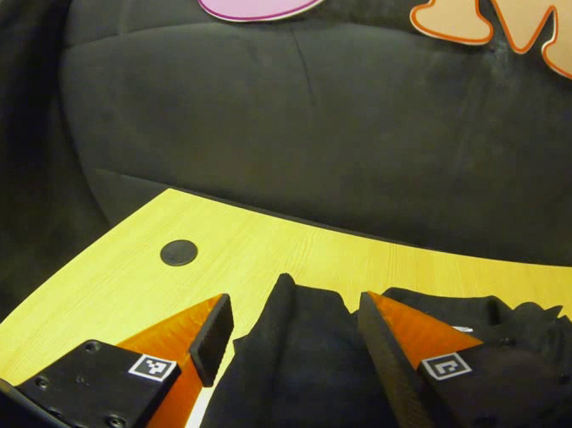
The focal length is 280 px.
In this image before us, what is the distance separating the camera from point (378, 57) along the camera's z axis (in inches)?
10.33

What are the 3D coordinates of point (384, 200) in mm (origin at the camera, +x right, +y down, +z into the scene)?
(141, -19, 366)

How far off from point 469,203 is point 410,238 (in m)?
0.110

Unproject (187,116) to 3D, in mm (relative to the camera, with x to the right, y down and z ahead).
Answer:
(-166, -179, 396)

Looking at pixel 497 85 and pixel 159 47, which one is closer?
pixel 497 85

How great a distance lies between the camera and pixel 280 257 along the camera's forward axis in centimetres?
33.6

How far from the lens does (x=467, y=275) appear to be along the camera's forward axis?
0.313 meters

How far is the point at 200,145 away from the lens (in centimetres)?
41.8

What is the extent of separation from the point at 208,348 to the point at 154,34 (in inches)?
20.49

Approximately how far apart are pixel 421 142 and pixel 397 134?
0.034 m

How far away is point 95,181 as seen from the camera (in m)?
0.574

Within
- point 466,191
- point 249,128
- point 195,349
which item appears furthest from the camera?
point 249,128

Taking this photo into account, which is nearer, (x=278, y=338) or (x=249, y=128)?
(x=278, y=338)

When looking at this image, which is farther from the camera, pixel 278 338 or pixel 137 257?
pixel 137 257

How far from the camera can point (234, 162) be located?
414 millimetres

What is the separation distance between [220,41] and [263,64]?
0.087 m

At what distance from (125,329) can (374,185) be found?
37.0cm

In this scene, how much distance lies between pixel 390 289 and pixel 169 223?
316 millimetres

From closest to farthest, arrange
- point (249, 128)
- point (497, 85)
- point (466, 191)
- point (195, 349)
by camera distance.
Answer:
1. point (195, 349)
2. point (497, 85)
3. point (466, 191)
4. point (249, 128)

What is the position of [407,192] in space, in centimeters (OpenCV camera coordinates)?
(16.9, -3.1, 34.8)

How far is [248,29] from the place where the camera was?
29.0 centimetres

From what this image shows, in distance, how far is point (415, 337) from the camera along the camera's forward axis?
0.300ft

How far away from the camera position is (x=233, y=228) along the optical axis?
14.95 inches
